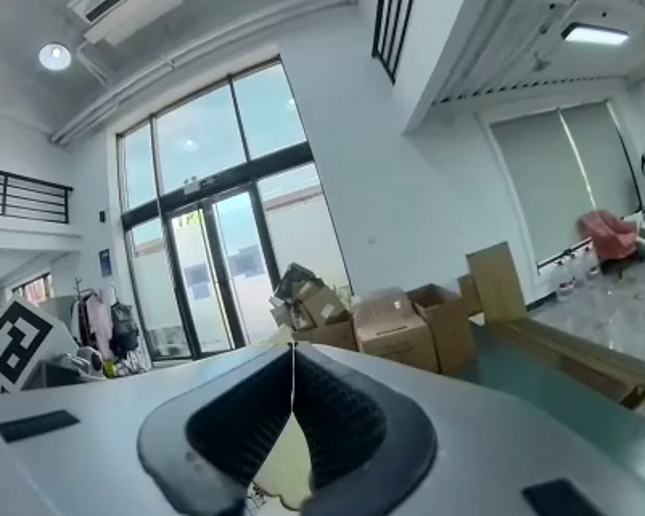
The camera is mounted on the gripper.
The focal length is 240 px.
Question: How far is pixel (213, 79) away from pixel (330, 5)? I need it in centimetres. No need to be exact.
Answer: A string stretched from pixel (213, 79) to pixel (330, 5) would measure 222 cm.

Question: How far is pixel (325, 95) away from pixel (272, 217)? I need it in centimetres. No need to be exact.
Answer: A string stretched from pixel (325, 95) to pixel (272, 217) would measure 183 cm.

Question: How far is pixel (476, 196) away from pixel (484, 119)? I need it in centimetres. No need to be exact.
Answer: A string stretched from pixel (476, 196) to pixel (484, 119) would measure 110 cm.

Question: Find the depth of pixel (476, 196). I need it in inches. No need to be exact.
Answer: Looking through the camera, pixel (476, 196) is about 106 in away.

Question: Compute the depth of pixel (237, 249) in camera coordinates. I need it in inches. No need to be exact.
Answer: From the viewpoint of this photo, pixel (237, 249) is 128 in away.

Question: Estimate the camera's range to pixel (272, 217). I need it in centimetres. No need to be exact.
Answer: In camera coordinates, pixel (272, 217) has a depth of 319 cm.

